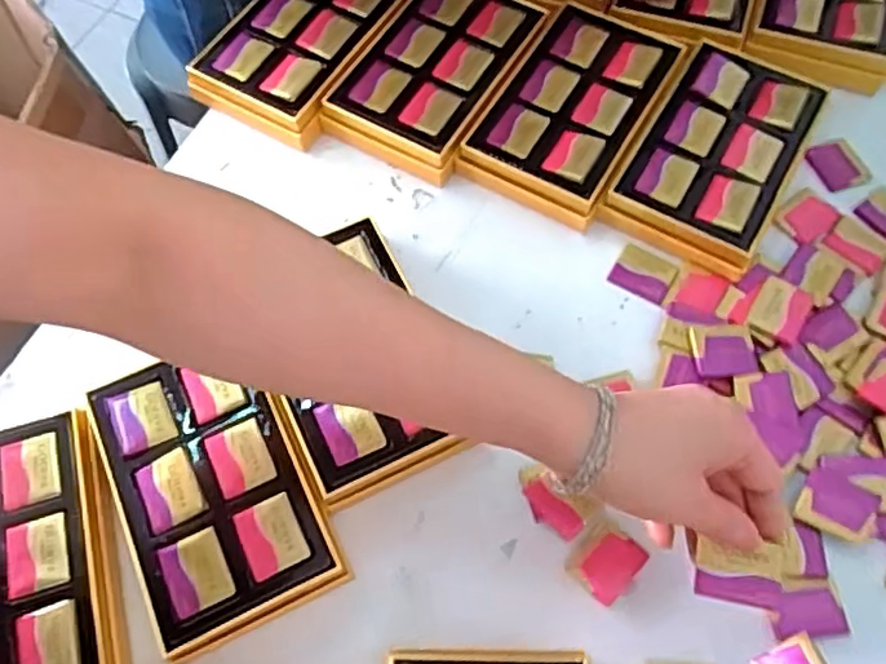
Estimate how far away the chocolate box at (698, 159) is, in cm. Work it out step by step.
Opposite edges: (753, 57), (664, 249)
Physical size ≈ 14.9 cm
Size in the image = √((753 − 664)² + (249 − 57)²) = 212 px
Focal length ≈ 750 px
Distance from the camera = focal length × physical size ÷ size in the image = 750 × 14.9 ÷ 212 = 52.7 cm
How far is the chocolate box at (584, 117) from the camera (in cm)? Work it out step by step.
Opposite edges: (620, 21), (516, 201)
Physical size ≈ 15.3 cm
Size in the image = √((620 − 516)² + (201 − 21)²) = 208 px
Distance from the camera = focal length × physical size ÷ size in the image = 750 × 15.3 ÷ 208 = 55.2 cm
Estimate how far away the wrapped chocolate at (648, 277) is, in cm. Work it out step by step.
Opposite edges: (617, 257), (674, 284)
Physical size ≈ 4.2 cm
Size in the image = √((674 − 617)² + (284 − 257)²) = 63 px
Distance from the camera = focal length × physical size ÷ size in the image = 750 × 4.2 ÷ 63 = 50.0 cm
